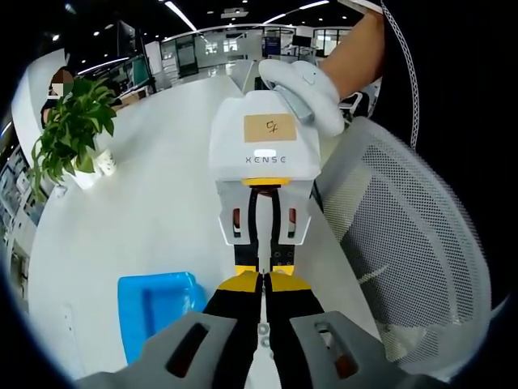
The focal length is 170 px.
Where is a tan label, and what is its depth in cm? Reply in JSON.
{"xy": [272, 127], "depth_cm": 7.8}
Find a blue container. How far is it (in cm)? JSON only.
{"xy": [154, 300], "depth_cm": 17.7}
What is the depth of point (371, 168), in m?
0.23
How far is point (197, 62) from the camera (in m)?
3.98
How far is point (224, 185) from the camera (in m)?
0.15
